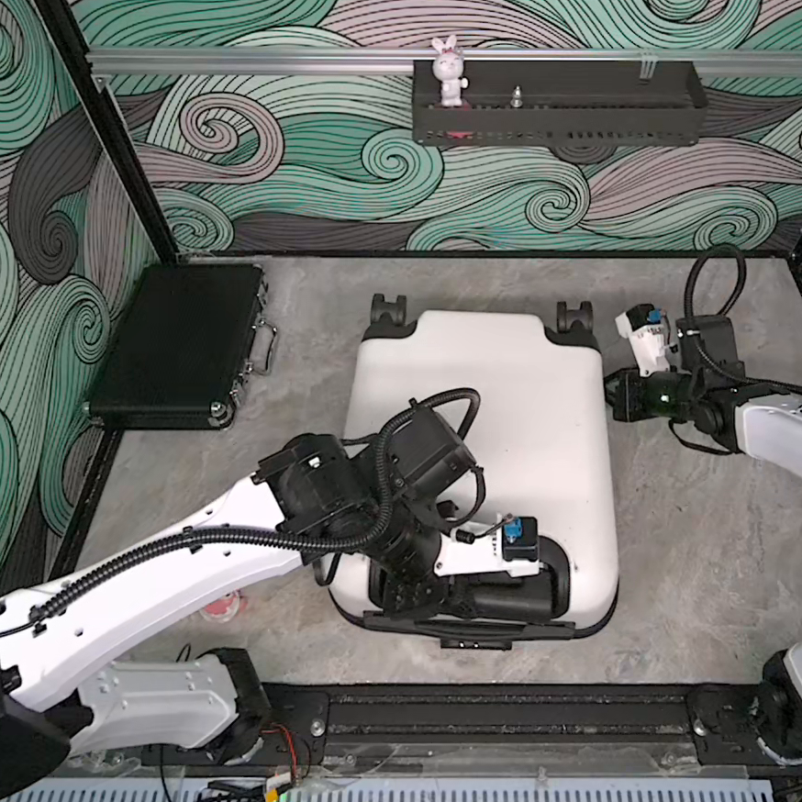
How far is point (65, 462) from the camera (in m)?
0.962
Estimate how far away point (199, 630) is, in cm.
81.8
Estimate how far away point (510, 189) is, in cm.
117.5
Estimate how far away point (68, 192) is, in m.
0.967
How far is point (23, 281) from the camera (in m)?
0.868
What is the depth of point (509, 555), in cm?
57.2
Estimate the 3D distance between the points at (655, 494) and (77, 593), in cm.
73.1
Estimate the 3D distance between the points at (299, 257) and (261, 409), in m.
0.338
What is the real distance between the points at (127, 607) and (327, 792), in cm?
44.5
